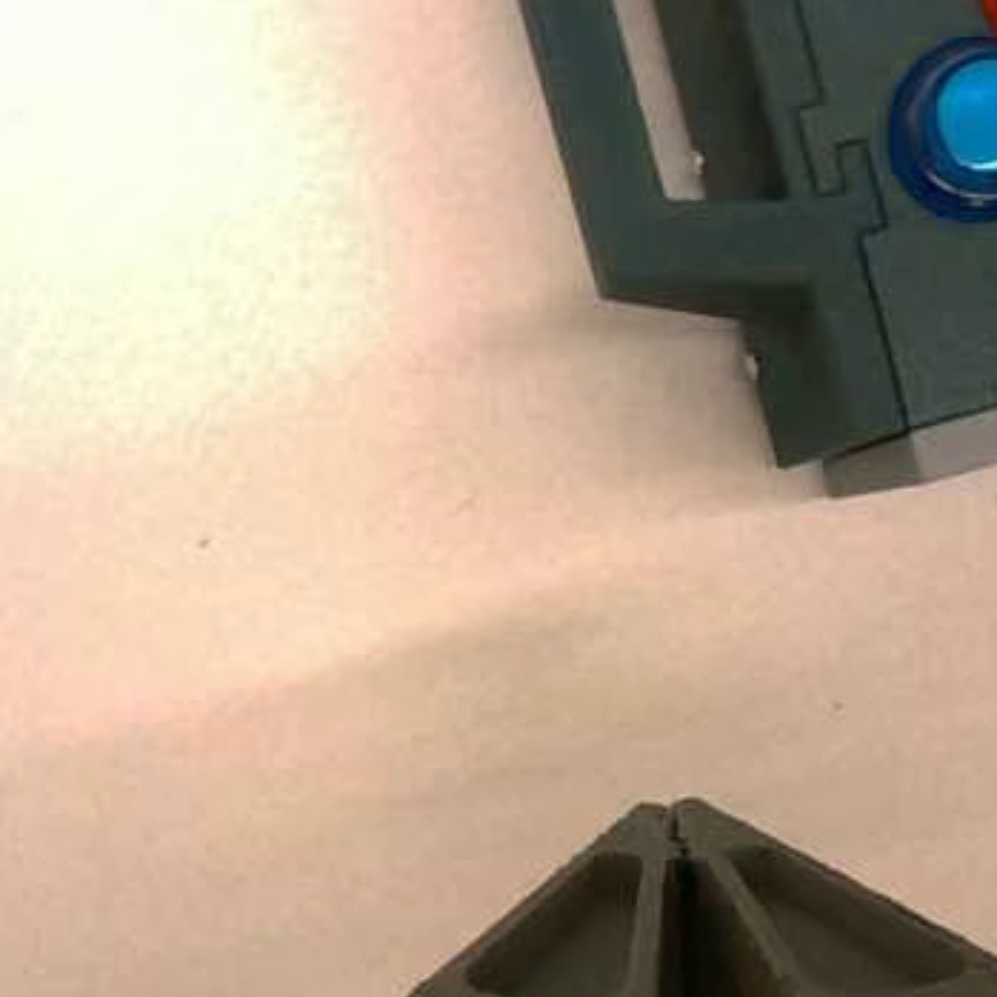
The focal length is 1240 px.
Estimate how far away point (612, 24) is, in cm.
22.5
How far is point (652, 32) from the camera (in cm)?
30.4
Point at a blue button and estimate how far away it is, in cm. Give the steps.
Pixel: (975, 118)
Endpoints: (978, 38), (978, 218)
Size in the image = 218 − 38 = 180 px
Actual size ≈ 3.1 cm
Depth = focal length × actual size / size in the image = 1240 × 3.1 / 180 = 21.4 cm
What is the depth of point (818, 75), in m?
0.222
